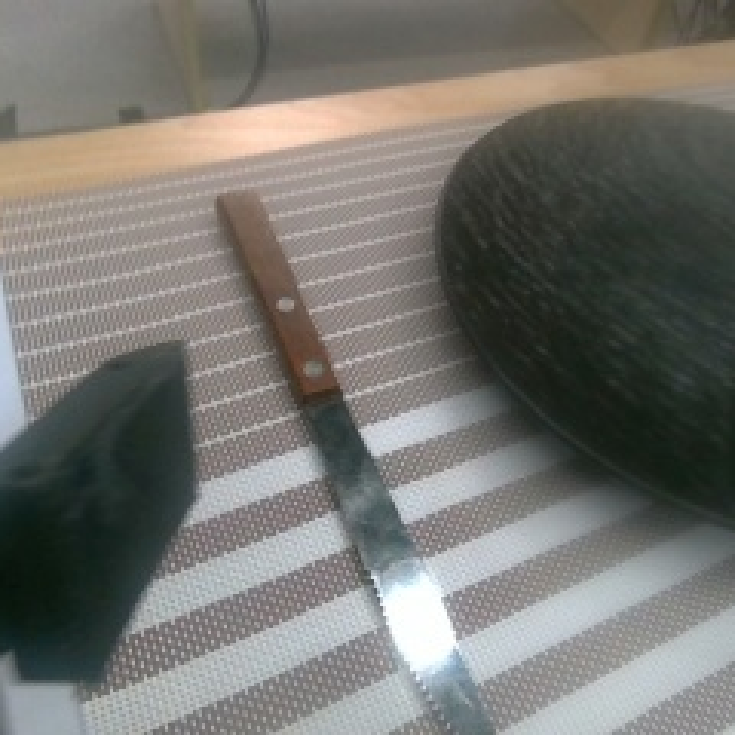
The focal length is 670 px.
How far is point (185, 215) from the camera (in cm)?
25.7
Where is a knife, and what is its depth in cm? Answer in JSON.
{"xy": [356, 473], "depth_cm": 19.2}
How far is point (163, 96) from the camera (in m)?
1.523
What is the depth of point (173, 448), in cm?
9.0
